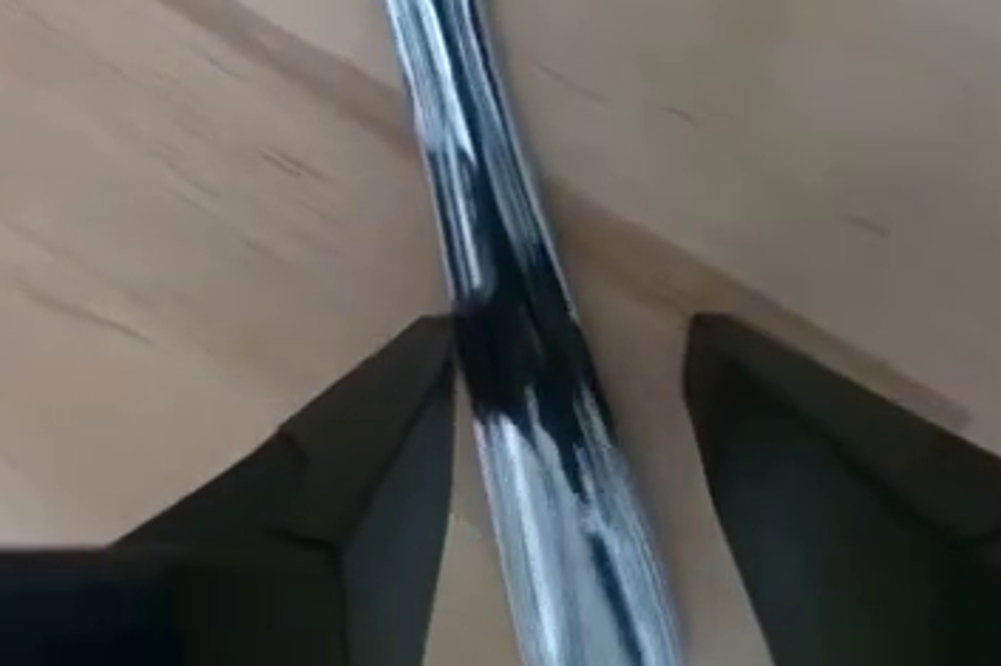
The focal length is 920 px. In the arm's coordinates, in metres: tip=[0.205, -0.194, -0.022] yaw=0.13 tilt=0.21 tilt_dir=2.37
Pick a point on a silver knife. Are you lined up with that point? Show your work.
Silver knife: at (574, 537)
Where the gripper would land: (577, 353)
Offset right in the image ≈ 0.001 m
Offset up in the image ≈ -0.014 m
Image right, in the arm's axes = (cos(yaw), sin(yaw)) = (cos(0.13), sin(0.13)) = (0.992, 0.130)
Image up, in the arm's axes = (-sin(yaw), cos(yaw)) = (-0.130, 0.992)
Move = offset right · image right + offset up · image up = 0.001 · (0.992, 0.130) + (-0.014) · (-0.130, 0.992) = (0.003, -0.014) m
Goal = tip + move = (0.205, -0.194) + (0.003, -0.014) = (0.208, -0.208) m
Distance to move = √(0.003² + (-0.014)²) = 0.014 m
Lined up (within 0.02 m)? 0.014 < 0.02, so yes
